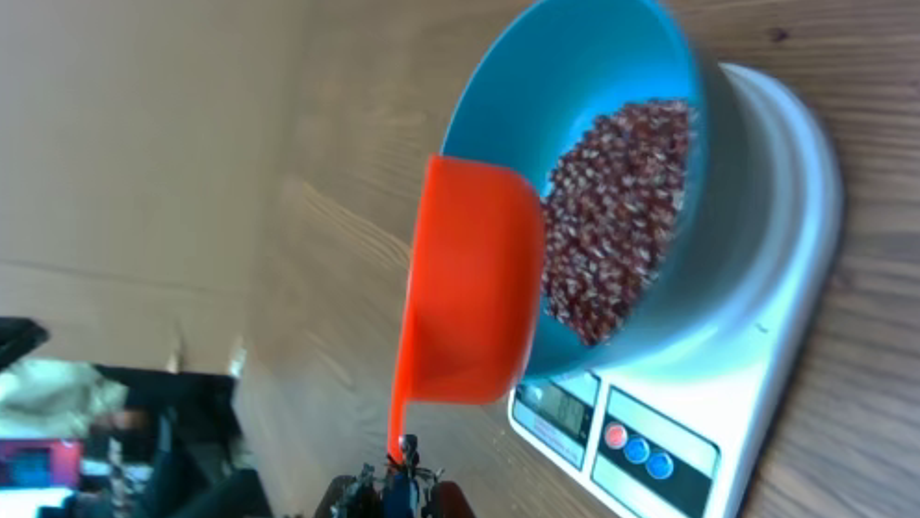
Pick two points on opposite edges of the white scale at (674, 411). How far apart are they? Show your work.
Actual size ≈ 19.5 cm
Edges: (601, 501), (830, 144)
Size in the image = √((830 - 601)² + (501 - 144)²) = 424 px
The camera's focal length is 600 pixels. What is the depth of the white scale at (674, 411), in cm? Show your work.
Distance = focal length × actual size / size in the image = 600 × 19.5 / 424 = 27.6 cm
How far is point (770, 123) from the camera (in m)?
0.23
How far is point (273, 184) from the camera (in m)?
1.01
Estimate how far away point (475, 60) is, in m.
0.51
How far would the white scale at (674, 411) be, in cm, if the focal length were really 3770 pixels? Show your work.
Distance = focal length × actual size / size in the image = 3770 × 19.5 / 424 = 173.4 cm
